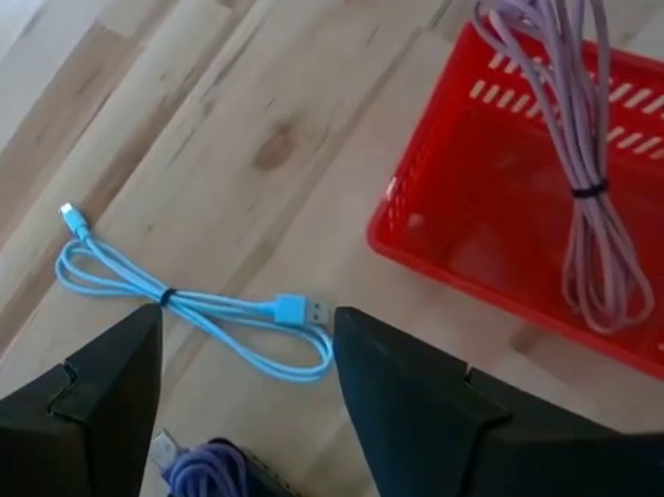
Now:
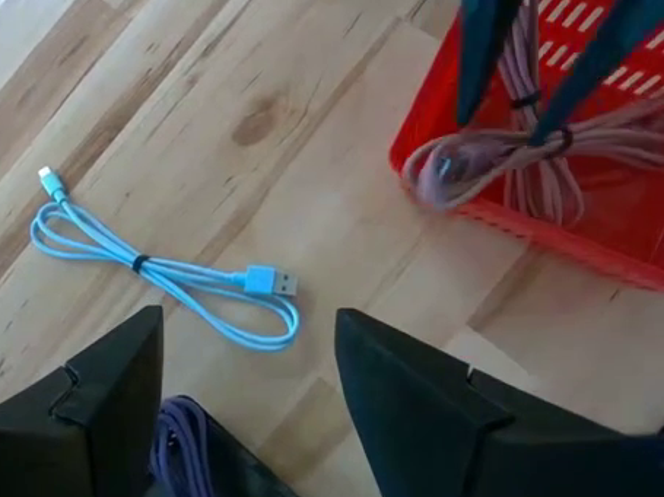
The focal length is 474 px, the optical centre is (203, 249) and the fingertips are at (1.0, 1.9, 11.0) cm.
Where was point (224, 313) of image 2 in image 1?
[255, 344]
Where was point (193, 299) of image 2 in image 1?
[223, 331]
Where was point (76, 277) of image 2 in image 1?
[104, 314]
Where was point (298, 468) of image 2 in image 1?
out of view
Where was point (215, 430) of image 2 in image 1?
[253, 471]
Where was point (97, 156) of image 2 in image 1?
[117, 189]
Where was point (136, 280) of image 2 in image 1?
[164, 314]
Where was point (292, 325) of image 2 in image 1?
[326, 355]
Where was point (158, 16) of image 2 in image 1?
[169, 44]
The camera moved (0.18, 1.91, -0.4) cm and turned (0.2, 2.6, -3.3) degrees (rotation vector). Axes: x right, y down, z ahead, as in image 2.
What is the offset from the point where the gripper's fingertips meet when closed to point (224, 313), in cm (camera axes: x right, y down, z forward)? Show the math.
Match in image 1: (255, 344)
Lens distortion: small
With the camera's turn undone = (255, 344) rotated by (-0.2, -2.6, 3.3) degrees = (228, 348)
Parallax in y = 348 - 313 = 35 px
Pixels from centre = 348 - 249 = 99 px
Depth = (focal length · move down - pixels from centre · move ahead) / parallax = (474 · 1.91 - 99 · (-0.4)) / 35 = (905.34 - (-39.6)) / 35 = 944.94 / 35 = 27.0 cm
Right of the camera = (x - centre x) · depth / focal length = (224 - 203) · 27.0 / 474 = 1.2 cm
Down from the camera = (y - centre y) · depth / focal length = (313 - 249) · 27.0 / 474 = 3.6 cm
Offset = (right, down, depth) - fingertips = (1.2, 3.6, 27.0) - (1.0, 1.9, 11.0) = (0.2, 1.7, 16.0) cm
Between the fingers? no
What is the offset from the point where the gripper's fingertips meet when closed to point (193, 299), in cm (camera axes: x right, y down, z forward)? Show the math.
Match in image 1: (223, 331)
Lens distortion: small
With the camera's turn undone = (223, 331) rotated by (-0.2, -2.6, 3.3) degrees = (197, 333)
Parallax in y = 333 - 299 = 34 px
Pixels from centre = 333 - 249 = 84 px
Depth = (focal length · move down - pixels from centre · move ahead) / parallax = (474 · 1.91 - 84 · (-0.4)) / 34 = (905.34 - (-33.6)) / 34 = 938.94 / 34 = 27.6 cm
Right of the camera = (x - centre x) · depth / focal length = (193 - 203) · 27.6 / 474 = -0.6 cm
Down from the camera = (y - centre y) · depth / focal length = (299 - 249) · 27.6 / 474 = 2.9 cm
Offset = (right, down, depth) - fingertips = (-0.6, 2.9, 27.6) - (1.0, 1.9, 11.0) = (-1.6, 1.0, 16.6) cm
Between the fingers? no
